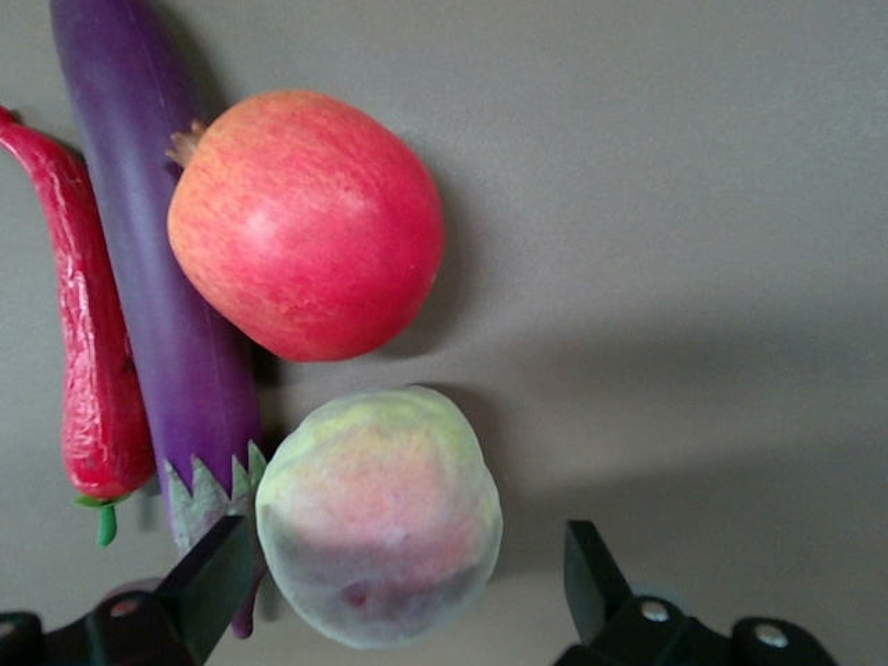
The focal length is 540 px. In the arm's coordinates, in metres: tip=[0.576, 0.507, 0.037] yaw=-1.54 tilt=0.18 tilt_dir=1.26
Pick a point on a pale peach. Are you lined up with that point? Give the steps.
Pale peach: at (382, 533)
Going straight down, the gripper lands at: (412, 530)
Offset right in the image ≈ -0.002 m
Offset up in the image ≈ 0.008 m
Image right, in the arm's axes = (cos(yaw), sin(yaw)) = (cos(-1.54), sin(-1.54)) = (0.031, -1.000)
Image up, in the arm's axes = (-sin(yaw), cos(yaw)) = (1.000, 0.031)
Move = offset right × image right + offset up × image up = -0.002 × (0.031, -1.000) + 0.008 × (1.000, 0.031) = (0.008, 0.002) m
Goal = tip + move = (0.576, 0.507) + (0.008, 0.002) = (0.584, 0.509) m
Distance to move = √(0.008² + 0.002²) = 0.008 m
Lined up (within 0.02 m)? 0.008 < 0.02, so yes
